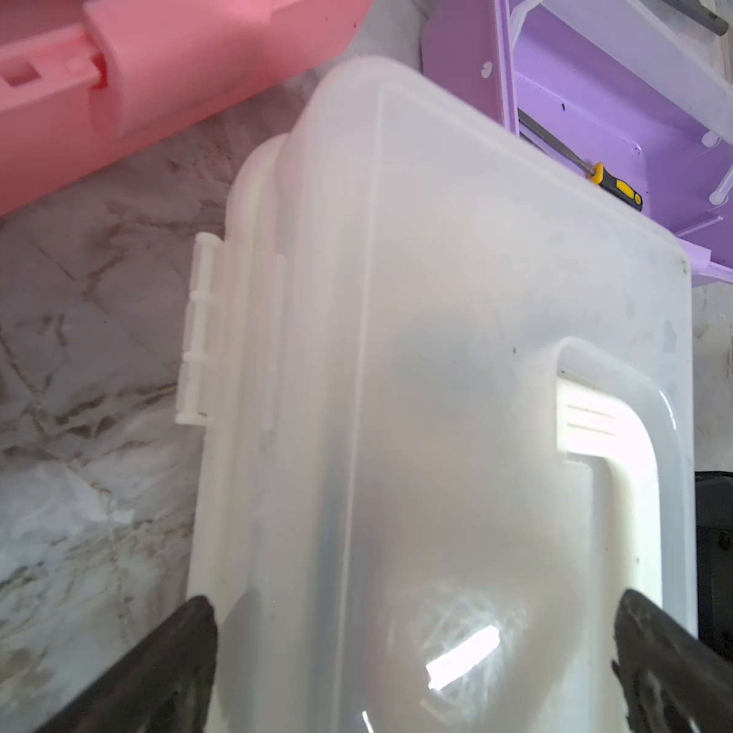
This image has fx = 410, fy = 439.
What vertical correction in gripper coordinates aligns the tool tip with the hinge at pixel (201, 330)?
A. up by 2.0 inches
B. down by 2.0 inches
A
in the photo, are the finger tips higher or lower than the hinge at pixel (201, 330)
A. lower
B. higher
A
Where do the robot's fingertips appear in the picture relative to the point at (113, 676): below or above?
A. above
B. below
A
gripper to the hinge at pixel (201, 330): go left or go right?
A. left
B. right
A
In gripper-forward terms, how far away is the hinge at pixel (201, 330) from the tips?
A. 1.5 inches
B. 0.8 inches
A
